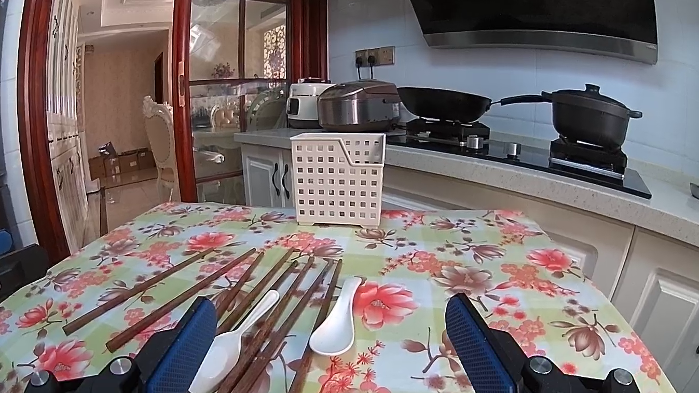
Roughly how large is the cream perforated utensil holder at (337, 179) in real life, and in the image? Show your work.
True size ≈ 14.6 cm
Edges: (337, 224), (338, 134)
Size in the image = √((338 - 337)² + (224 - 134)²) = 90 px
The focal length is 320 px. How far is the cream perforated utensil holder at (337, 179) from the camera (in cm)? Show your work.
Distance = focal length · true size / size in the image = 320 · 14.6 / 90 = 51.9 cm
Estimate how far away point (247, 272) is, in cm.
38.0
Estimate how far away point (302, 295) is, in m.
0.337
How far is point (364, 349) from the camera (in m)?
0.257
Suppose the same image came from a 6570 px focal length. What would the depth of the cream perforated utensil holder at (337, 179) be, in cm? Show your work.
Distance = focal length · true size / size in the image = 6570 · 14.6 / 90 = 1065.8 cm
